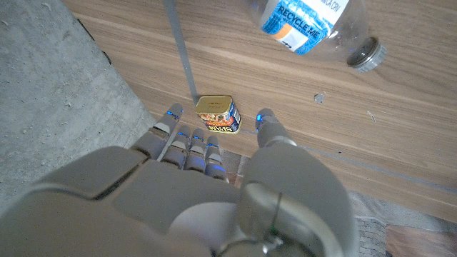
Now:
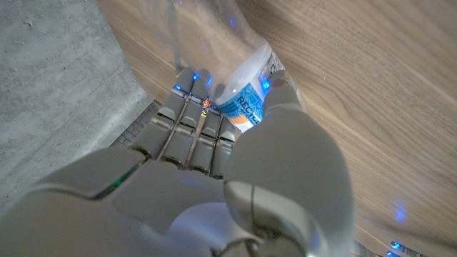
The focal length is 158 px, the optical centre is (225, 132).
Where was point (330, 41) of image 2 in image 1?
hidden
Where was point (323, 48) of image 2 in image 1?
hidden
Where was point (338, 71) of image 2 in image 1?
hidden
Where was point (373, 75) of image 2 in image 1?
[406, 32]
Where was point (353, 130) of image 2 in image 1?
[395, 94]
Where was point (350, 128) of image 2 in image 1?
[392, 94]
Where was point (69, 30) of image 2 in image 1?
[97, 98]
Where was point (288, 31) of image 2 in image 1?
hidden
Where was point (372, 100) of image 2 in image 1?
[411, 56]
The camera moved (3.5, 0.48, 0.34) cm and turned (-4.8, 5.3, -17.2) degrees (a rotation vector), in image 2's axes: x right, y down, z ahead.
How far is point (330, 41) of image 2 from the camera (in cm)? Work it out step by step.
Same point in image 1: hidden, so can't triangulate
Estimated depth ≈ 17.8 cm
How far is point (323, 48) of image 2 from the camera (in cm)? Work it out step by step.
Same point in image 1: hidden, so can't triangulate
Estimated depth ≈ 18.9 cm
